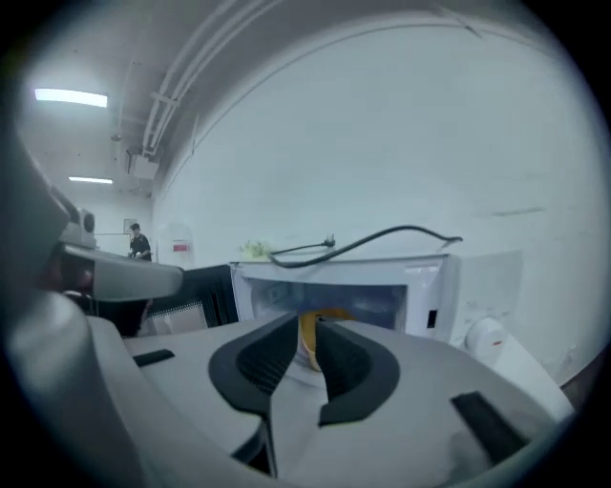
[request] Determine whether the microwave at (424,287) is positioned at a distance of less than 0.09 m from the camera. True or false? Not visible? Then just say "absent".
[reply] False.
